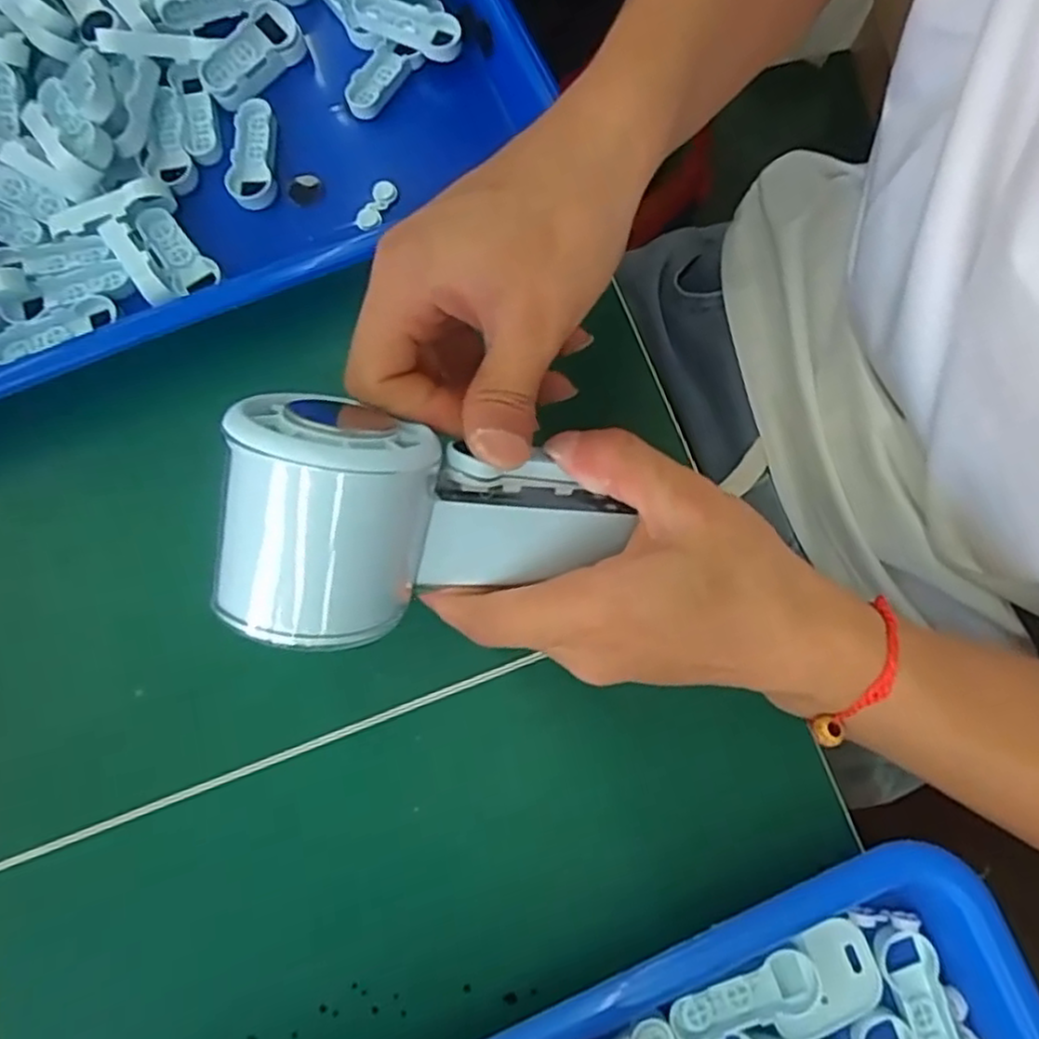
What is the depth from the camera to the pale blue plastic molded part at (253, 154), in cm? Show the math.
Edges: (250, 98), (250, 210)
Physical size parallel to the image plane: about 4.9 cm
Apparent size = 210 - 98 = 112 px
Focal length: about 720 px
Distance = focal length * physical size / apparent size = 720 * 4.9 / 112 = 31.5 cm
